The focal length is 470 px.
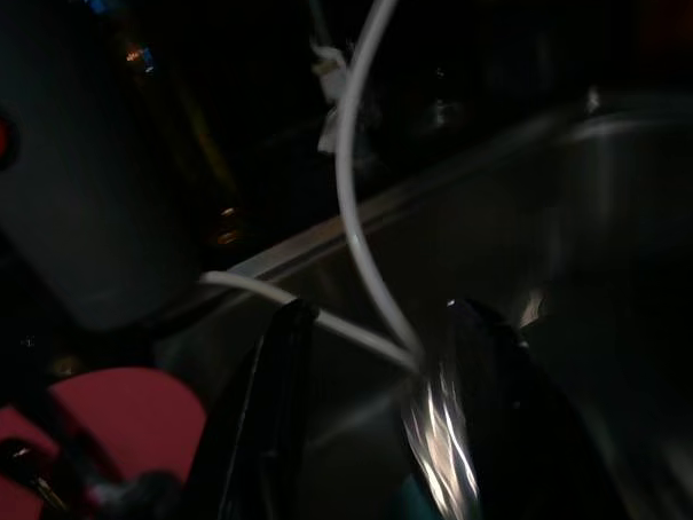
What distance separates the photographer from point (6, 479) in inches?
9.03

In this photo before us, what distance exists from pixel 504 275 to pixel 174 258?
12.41 inches

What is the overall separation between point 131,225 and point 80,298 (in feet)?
0.208

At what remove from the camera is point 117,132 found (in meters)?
0.309

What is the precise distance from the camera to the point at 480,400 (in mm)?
83

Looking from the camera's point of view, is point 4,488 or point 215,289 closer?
point 4,488

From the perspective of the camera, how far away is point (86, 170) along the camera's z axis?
0.962 ft

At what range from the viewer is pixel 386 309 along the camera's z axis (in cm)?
28.9

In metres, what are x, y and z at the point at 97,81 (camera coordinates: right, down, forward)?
(-0.159, -0.114, 0.298)

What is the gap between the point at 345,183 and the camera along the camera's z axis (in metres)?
0.300

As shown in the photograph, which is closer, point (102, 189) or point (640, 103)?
point (102, 189)

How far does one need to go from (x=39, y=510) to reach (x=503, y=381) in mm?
233

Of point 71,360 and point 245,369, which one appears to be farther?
point 71,360

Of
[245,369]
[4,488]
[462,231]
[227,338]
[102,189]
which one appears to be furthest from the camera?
[462,231]

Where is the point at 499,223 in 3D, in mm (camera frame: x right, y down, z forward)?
(151, -36, 459)

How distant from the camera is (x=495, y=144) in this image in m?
0.456

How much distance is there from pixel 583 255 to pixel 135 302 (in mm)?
426

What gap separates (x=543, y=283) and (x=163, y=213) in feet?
1.230

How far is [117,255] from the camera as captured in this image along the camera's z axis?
319mm

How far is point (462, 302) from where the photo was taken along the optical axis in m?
0.105

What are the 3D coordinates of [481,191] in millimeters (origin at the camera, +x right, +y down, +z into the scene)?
(129, -66, 447)

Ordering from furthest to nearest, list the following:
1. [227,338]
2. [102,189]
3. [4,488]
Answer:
[227,338] → [102,189] → [4,488]

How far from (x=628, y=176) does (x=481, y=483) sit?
0.463 metres
